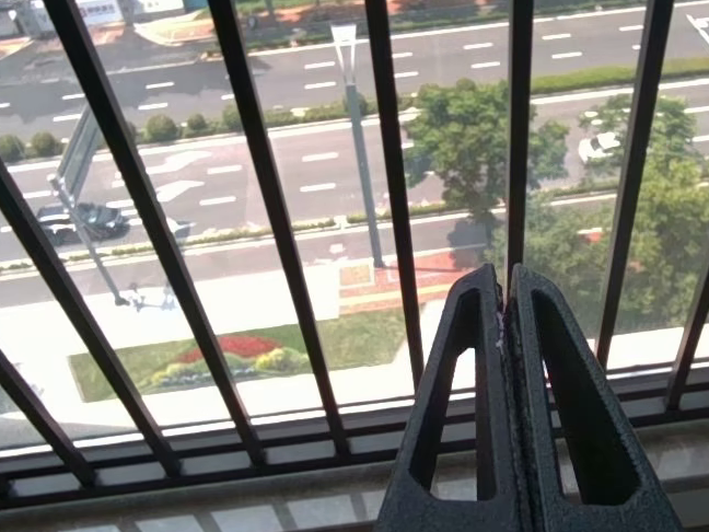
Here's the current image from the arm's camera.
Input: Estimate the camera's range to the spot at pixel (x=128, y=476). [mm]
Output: 1133mm.
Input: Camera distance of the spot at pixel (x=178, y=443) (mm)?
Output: 1134mm.
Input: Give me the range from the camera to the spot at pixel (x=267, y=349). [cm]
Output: 100.6cm.
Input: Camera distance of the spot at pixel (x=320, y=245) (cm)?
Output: 87.7cm.
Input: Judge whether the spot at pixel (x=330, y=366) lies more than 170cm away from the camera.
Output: Nope.
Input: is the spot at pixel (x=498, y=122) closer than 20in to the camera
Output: Nope.
